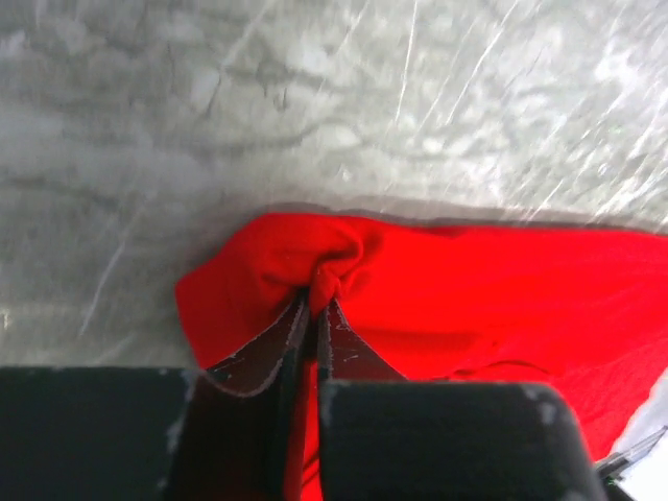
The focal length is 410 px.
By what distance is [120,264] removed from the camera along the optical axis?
0.112 metres

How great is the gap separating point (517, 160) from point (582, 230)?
92 millimetres

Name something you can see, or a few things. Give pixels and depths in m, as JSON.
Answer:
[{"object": "cloth", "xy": [438, 292], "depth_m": 0.190}]

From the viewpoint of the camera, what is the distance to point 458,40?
0.131 m

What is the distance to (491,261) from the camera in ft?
0.646

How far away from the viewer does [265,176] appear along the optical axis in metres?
0.121

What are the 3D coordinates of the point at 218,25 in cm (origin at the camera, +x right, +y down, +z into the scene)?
(-2.7, -5.4, 9.6)

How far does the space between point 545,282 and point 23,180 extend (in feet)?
0.810

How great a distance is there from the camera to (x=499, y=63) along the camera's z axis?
5.67 inches

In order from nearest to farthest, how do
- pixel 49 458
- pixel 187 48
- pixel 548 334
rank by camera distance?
1. pixel 49 458
2. pixel 187 48
3. pixel 548 334

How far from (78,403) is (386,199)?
0.417 feet

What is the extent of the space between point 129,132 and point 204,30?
0.030m

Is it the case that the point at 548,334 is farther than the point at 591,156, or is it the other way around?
the point at 548,334

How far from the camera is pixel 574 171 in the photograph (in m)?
0.201

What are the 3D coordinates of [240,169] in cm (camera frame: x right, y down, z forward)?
(-2.6, -2.4, 11.6)

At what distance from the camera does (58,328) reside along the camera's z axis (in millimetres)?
112

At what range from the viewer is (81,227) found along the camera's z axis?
10.2 centimetres

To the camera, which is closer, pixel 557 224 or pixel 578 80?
pixel 578 80
